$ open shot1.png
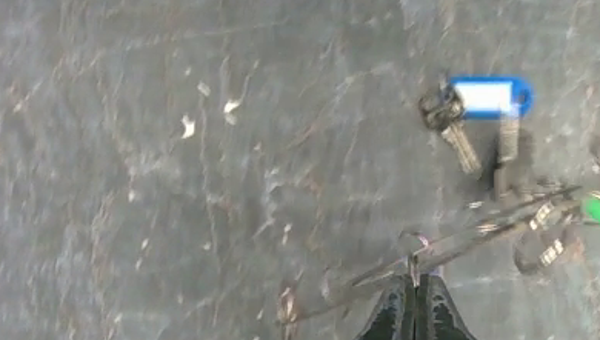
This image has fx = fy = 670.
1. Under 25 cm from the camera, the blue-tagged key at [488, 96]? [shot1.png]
no
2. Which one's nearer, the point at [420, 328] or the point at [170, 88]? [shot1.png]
the point at [420, 328]
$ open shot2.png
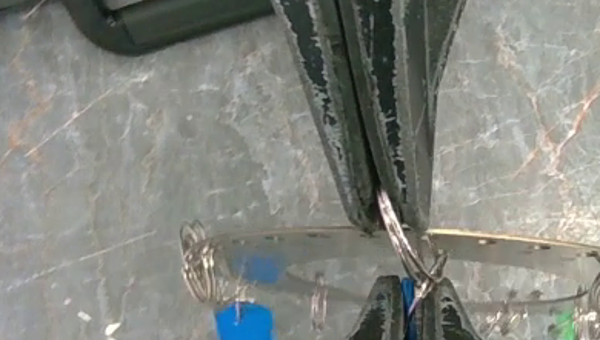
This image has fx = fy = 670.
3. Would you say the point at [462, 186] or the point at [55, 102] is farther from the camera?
the point at [55, 102]
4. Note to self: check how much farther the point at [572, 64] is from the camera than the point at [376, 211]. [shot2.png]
23.2 cm
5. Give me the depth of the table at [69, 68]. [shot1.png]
38.8 cm
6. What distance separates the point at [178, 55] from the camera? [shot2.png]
41.0 cm
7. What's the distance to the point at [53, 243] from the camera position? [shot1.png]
37.4 cm
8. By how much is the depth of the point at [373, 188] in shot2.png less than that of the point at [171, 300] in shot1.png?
24.6 cm
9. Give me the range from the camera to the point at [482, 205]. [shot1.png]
34.2 cm
